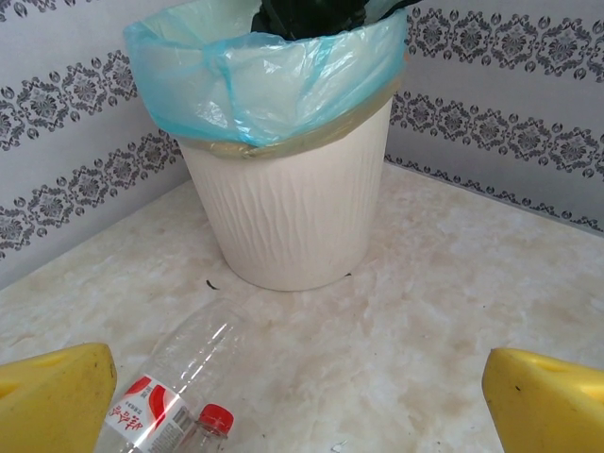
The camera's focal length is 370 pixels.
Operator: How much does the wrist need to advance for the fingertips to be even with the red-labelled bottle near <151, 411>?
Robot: Around 0.144 meters.
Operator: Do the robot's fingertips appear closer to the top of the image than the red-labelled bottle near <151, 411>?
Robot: Yes.
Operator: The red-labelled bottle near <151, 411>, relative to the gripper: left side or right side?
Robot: Left.
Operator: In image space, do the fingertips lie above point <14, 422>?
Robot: Yes.
